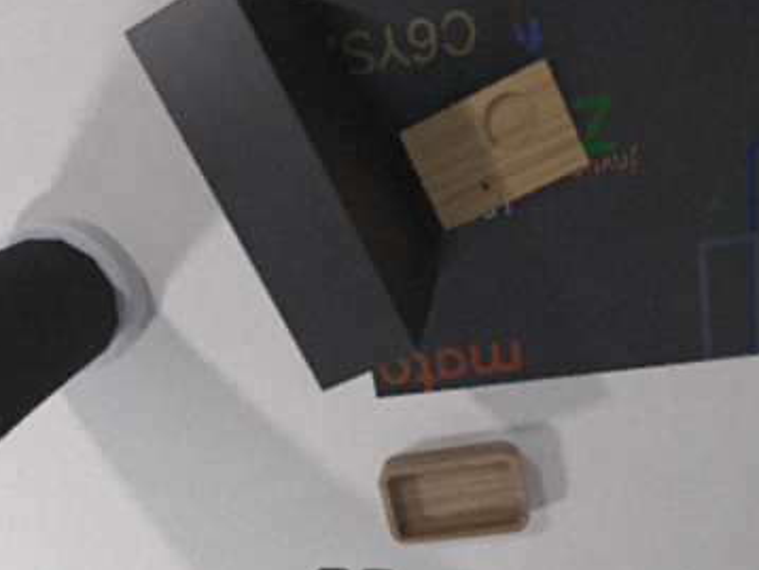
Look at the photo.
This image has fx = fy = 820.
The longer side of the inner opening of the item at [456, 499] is 2.8 inches.
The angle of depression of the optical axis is 73°.
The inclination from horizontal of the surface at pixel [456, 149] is 0°.
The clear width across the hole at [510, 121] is 1.1 inches.
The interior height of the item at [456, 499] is 0.5 inches.
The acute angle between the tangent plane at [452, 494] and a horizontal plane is 0°.
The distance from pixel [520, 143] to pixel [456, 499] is 8.0 inches.
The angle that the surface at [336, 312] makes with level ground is 0°.
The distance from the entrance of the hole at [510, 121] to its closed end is 0.2 inches.
